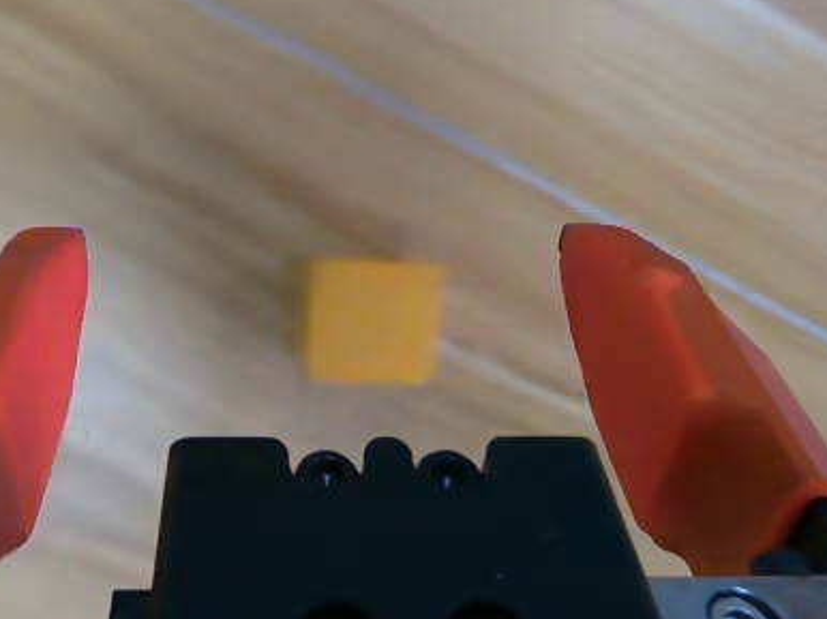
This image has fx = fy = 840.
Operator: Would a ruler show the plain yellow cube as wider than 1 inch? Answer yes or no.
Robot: yes
